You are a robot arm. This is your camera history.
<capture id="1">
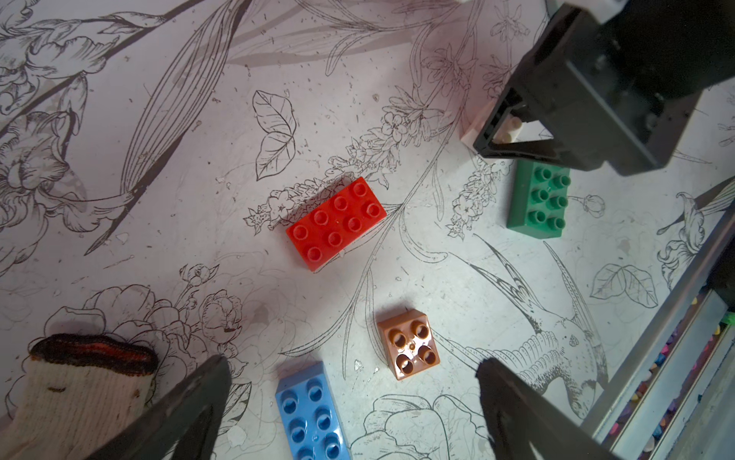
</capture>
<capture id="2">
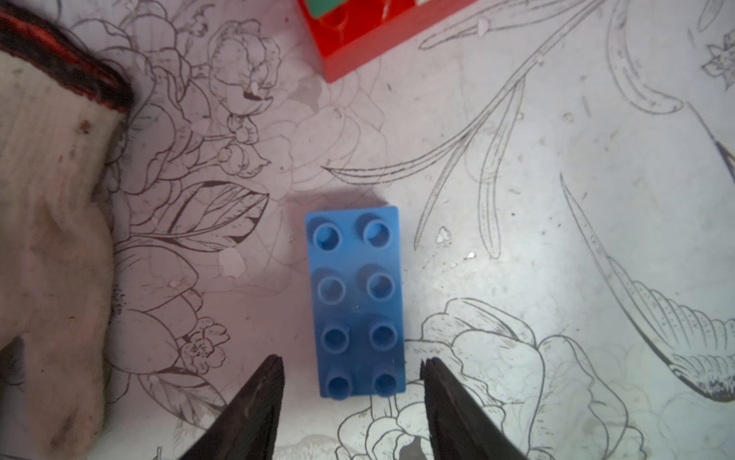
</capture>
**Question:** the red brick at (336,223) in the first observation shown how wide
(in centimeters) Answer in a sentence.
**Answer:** My estimate is 3.2 cm.

